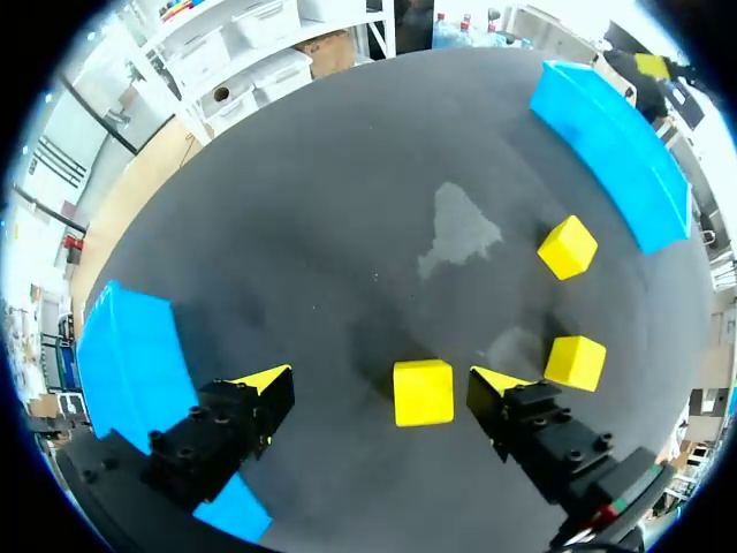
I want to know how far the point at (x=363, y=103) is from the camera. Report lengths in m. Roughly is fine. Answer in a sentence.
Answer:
Its depth is about 0.20 m.
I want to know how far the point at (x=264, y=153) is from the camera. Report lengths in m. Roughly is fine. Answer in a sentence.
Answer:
Its depth is about 0.19 m.
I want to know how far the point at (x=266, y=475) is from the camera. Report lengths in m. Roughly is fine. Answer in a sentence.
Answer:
Its depth is about 0.13 m.
